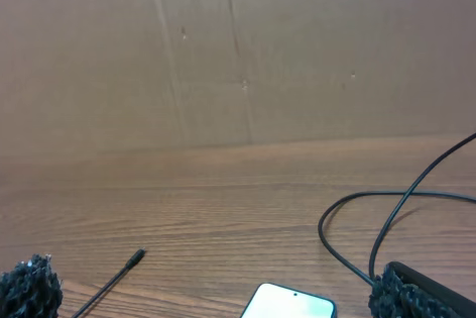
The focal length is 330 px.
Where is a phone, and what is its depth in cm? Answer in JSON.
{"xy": [284, 312], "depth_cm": 28.1}
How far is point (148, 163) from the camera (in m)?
0.67
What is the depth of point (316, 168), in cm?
50.6
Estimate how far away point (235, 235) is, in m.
0.40
